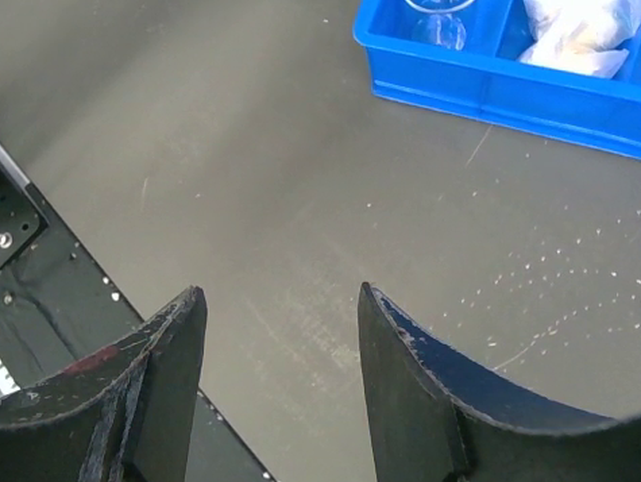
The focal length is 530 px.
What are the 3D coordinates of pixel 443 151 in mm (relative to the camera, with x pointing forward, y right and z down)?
(409, 94, -68)

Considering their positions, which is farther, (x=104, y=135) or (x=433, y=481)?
(x=104, y=135)

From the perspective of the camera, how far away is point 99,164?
462 millimetres

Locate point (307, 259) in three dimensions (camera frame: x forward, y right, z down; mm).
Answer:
(411, -11, 14)

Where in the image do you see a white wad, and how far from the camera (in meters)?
(578, 19), 0.357 meters

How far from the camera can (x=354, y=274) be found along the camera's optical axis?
0.402m

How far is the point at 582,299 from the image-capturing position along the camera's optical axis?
14.59 inches

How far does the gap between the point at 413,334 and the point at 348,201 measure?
30.9cm

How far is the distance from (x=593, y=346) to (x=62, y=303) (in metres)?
0.408

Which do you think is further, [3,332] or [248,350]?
[3,332]

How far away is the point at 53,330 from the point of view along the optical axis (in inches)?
17.00

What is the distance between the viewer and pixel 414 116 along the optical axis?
41.8cm

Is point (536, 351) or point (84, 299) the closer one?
point (536, 351)

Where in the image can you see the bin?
(512,85)

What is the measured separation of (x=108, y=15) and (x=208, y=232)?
0.248m

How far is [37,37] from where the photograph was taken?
0.505 meters

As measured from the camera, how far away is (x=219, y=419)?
0.397m

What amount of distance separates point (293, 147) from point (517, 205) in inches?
7.00

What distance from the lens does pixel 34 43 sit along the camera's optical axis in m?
0.503
